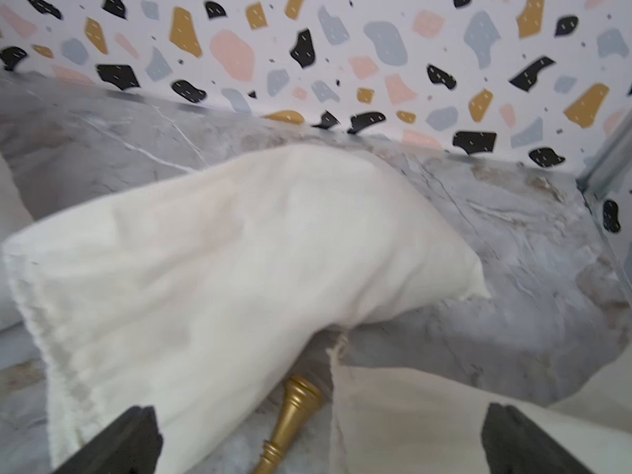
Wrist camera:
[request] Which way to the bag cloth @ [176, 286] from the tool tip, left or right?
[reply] left
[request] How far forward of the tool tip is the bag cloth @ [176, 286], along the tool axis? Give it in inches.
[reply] 4.7 inches
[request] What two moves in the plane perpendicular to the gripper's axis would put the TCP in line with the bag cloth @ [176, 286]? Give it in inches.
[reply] left: 3.8 inches, then down: 1.8 inches
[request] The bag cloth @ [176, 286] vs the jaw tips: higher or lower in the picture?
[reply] higher
